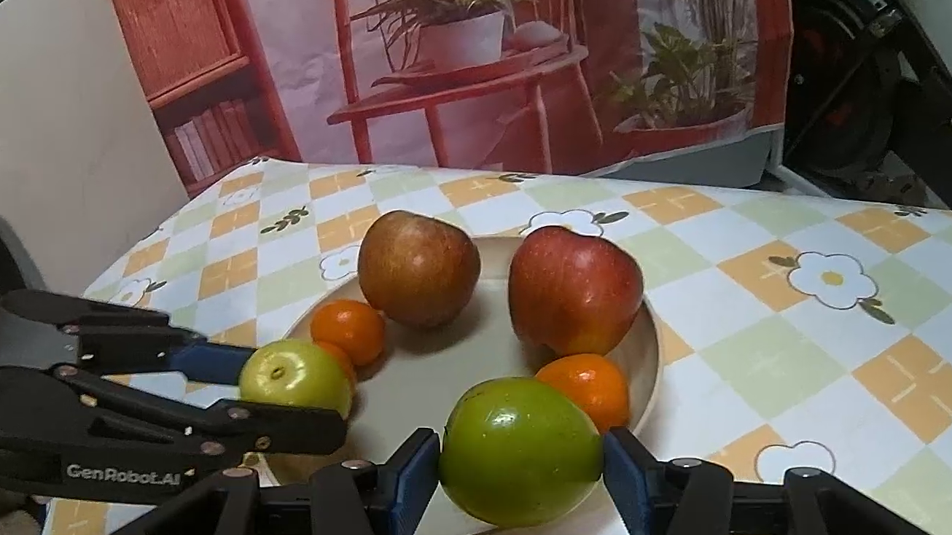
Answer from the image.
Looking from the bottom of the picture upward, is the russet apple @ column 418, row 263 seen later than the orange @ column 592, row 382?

yes

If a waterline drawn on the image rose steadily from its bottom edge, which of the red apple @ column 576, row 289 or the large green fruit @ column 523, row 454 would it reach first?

the large green fruit

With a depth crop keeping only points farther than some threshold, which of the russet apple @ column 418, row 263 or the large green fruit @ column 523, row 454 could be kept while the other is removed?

the russet apple

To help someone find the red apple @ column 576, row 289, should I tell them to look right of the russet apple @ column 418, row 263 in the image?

yes

